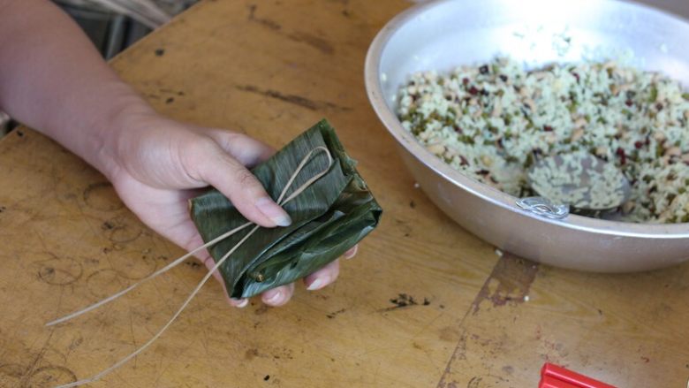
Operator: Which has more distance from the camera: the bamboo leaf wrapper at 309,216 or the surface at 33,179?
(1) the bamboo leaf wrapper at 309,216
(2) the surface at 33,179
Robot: (2)
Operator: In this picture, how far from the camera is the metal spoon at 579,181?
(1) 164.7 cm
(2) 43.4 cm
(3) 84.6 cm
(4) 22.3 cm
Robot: (3)
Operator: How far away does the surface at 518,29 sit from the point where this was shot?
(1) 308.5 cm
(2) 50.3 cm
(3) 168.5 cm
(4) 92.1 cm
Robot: (4)
